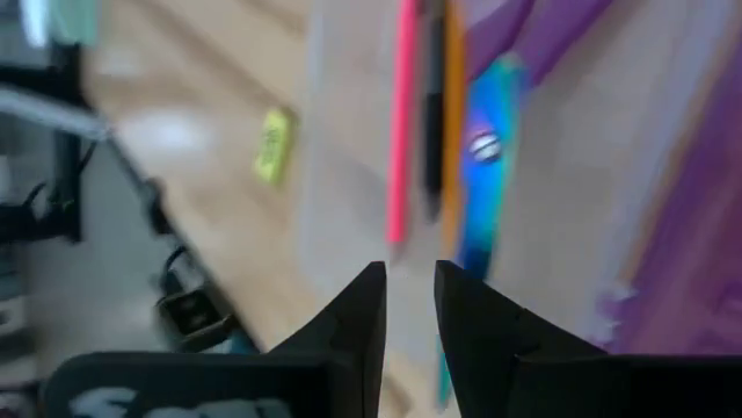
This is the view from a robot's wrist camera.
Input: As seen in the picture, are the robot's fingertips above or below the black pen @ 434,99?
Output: below
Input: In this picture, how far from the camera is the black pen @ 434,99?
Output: 0.157 metres
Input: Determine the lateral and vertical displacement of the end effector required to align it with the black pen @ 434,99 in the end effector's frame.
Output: 0.015 metres right and 0.044 metres up
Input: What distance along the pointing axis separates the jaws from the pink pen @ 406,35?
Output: 0.082 metres
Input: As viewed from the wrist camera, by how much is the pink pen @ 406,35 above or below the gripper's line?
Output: 0.070 metres up
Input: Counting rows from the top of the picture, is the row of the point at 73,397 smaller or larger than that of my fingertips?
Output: larger
